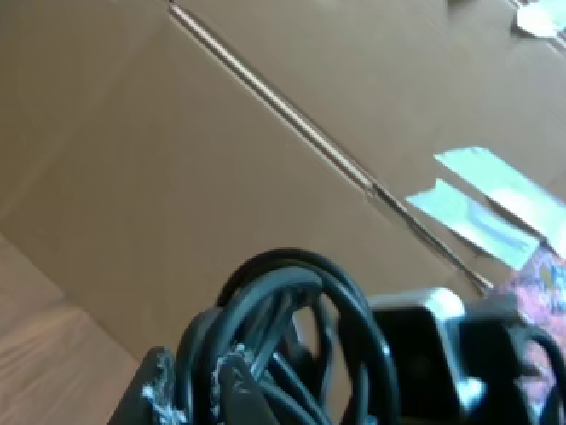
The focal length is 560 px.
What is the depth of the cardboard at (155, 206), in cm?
85.3
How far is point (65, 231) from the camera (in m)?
0.851
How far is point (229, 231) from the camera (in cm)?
81.4
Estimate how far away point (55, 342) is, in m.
0.750
